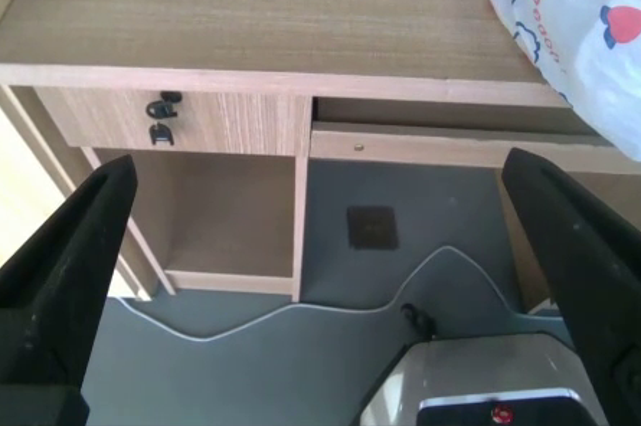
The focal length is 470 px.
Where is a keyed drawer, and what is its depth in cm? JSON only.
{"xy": [221, 123], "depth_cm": 50.8}
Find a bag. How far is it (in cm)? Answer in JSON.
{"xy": [634, 58], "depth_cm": 33.1}
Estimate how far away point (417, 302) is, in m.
1.009
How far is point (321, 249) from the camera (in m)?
1.080
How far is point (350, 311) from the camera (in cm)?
100.1
